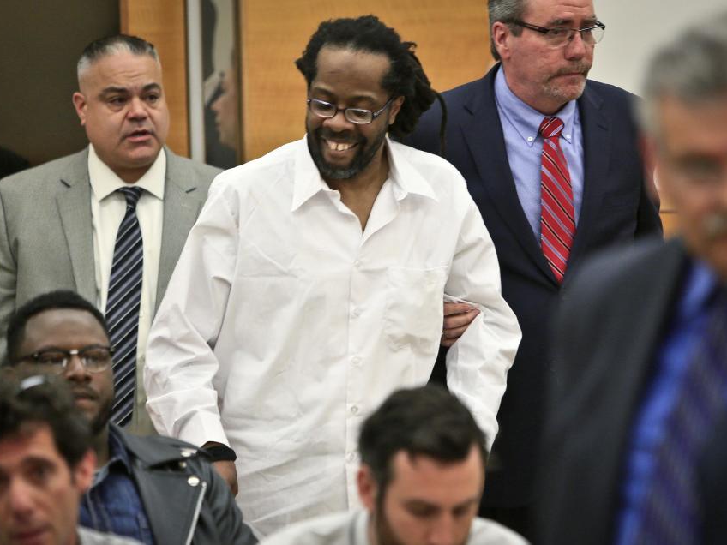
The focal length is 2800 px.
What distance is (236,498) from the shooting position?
603 cm

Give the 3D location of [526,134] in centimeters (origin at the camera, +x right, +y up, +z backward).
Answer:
(41, 35, -698)

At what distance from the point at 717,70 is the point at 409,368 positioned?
11.1 ft

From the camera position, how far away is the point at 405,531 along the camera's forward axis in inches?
180

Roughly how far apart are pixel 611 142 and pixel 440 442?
2.41 metres

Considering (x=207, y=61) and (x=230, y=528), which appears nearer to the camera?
(x=230, y=528)

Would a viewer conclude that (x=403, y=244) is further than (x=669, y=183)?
Yes

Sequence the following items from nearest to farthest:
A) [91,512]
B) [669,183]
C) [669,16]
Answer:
[669,183] → [91,512] → [669,16]

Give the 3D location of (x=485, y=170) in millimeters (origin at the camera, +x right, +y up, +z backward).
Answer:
(297, 247, -6807)

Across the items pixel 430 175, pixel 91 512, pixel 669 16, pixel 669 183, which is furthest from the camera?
pixel 669 16

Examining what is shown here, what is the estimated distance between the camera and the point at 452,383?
6.13 m

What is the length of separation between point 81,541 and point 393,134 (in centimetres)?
199

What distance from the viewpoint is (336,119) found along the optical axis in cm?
600

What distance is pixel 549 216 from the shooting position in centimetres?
676

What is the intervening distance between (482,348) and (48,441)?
167 cm

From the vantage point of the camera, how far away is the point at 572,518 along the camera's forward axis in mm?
3004

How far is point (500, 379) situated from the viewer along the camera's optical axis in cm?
615

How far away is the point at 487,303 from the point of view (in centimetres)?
627

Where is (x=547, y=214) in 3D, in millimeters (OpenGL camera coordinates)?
(444, 140, -6765)

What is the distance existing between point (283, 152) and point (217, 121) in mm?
3253

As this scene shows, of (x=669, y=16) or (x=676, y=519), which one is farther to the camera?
(x=669, y=16)

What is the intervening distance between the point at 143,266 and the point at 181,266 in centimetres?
72

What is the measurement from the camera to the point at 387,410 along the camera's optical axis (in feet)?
15.7
